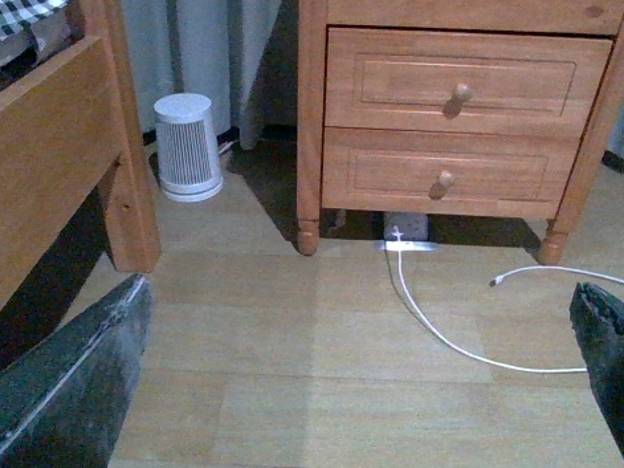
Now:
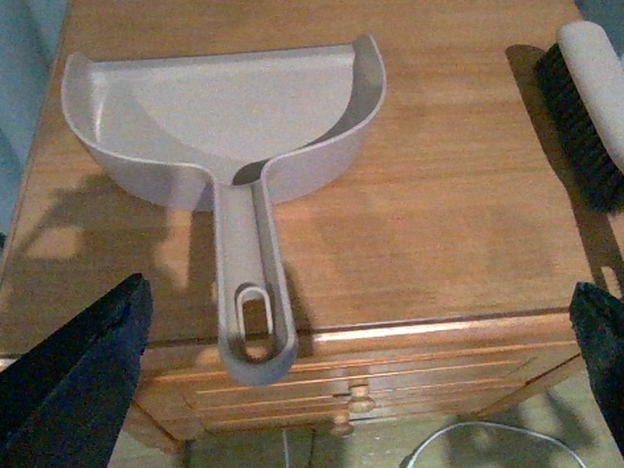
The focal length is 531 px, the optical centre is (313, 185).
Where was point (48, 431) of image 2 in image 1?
on the gripper
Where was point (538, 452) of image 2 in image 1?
out of view
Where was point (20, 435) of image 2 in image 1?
on the gripper
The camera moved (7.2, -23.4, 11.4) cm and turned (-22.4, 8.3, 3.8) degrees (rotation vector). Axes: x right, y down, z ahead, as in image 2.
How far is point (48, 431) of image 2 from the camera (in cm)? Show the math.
Same point in image 1: it moves with the camera, so can't triangulate
Depth: about 6.6 cm
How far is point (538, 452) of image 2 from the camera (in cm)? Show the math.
Same point in image 1: out of view, so can't triangulate
Depth: about 75.6 cm
